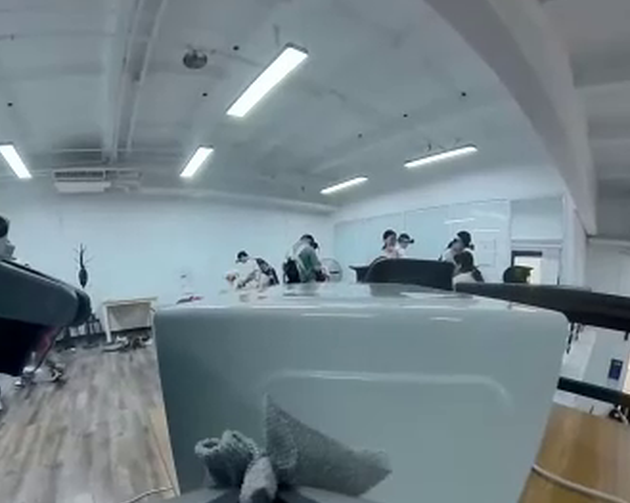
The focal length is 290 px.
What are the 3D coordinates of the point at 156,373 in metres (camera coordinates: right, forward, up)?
(-1.727, 2.628, -1.260)

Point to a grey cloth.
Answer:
[290, 465]

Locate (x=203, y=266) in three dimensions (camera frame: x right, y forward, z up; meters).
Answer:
(-2.177, 5.509, -0.235)

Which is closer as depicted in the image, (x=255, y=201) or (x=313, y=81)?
(x=313, y=81)

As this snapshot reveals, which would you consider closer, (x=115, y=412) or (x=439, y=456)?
(x=439, y=456)

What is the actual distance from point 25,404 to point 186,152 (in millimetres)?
4780

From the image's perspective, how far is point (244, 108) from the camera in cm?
296.3

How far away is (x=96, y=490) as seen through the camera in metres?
0.87

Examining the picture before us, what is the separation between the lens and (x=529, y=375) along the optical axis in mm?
168

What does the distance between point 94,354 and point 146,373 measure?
1.47 meters

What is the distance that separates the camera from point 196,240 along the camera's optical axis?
549.8 centimetres

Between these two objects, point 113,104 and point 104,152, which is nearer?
point 113,104

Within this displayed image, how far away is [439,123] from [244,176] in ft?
12.29

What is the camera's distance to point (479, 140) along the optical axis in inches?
199.94

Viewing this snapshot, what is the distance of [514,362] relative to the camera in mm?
170

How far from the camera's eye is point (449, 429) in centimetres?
16.9

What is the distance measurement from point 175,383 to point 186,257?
567.5cm

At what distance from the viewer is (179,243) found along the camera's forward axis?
5300 mm
